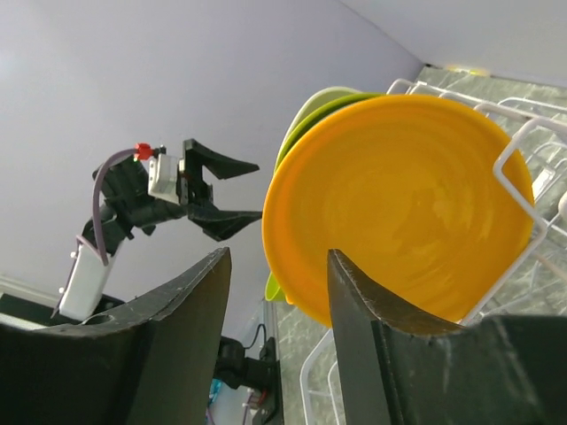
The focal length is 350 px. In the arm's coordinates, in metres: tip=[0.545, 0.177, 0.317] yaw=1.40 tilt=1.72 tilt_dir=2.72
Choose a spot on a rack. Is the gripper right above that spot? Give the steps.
Rack: pixel (536, 274)
Spot straight below the gripper: right of the image
Error right in the image: about 0.003 m
Error up in the image: about 0.144 m
Image right, in the arm's axes = (cos(yaw), sin(yaw)) = (cos(1.40), sin(1.40)) = (0.170, 0.985)
Image up, in the arm's axes = (-sin(yaw), cos(yaw)) = (-0.985, 0.170)
Move = error right * image right + error up * image up = 0.003 * (0.170, 0.985) + 0.144 * (-0.985, 0.170) = (-0.141, 0.027) m
Goal = tip + move = (0.545, 0.177) + (-0.141, 0.027) = (0.404, 0.204) m
Distance to move = sqrt((-0.141)^2 + 0.027^2) = 0.144 m
Lined up (within 0.02 m)? 0.144 >= 0.02, so no
